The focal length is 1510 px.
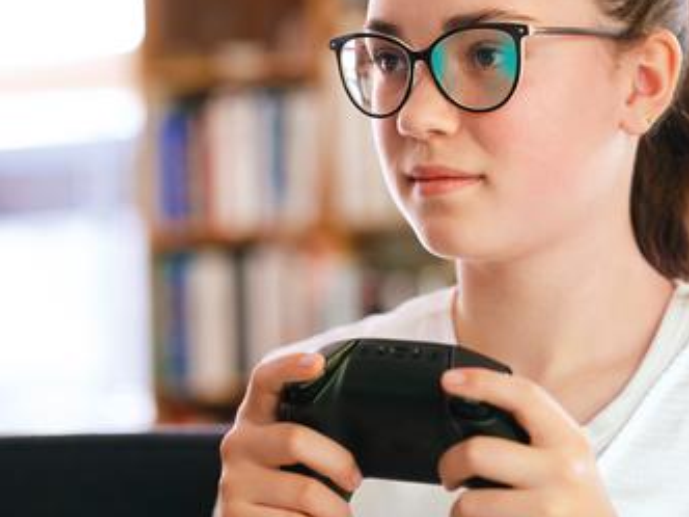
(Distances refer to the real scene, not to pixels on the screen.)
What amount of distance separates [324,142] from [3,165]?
1168 millimetres

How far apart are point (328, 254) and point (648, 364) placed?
7.56ft

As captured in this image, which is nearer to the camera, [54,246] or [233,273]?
[233,273]

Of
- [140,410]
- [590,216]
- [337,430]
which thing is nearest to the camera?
[337,430]

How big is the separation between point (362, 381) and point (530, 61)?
0.90 ft

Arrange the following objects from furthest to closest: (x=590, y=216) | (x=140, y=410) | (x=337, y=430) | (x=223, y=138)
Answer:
(x=140, y=410) → (x=223, y=138) → (x=590, y=216) → (x=337, y=430)

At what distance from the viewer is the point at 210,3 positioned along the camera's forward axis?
12.5 ft

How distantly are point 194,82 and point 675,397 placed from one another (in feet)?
8.55

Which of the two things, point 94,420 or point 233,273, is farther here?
point 94,420

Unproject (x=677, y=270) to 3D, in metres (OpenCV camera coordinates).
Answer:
(0.29, 0.01, 1.30)

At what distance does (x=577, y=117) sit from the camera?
3.59ft

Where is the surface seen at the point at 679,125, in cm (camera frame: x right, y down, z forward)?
(29, -12, 131)

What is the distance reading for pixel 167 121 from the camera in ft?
11.6

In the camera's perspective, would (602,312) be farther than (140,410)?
No

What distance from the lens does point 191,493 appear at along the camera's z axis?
141cm

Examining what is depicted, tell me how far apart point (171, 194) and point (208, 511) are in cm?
221

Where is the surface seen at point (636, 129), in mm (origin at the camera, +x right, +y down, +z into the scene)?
(225, -99, 1162)

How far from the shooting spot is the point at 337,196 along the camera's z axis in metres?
3.41

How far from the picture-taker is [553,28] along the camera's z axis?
1.07m

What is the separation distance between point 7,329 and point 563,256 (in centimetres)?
331

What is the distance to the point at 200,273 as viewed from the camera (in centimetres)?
354

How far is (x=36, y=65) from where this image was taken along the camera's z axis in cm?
404

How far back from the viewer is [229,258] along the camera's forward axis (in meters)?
3.56
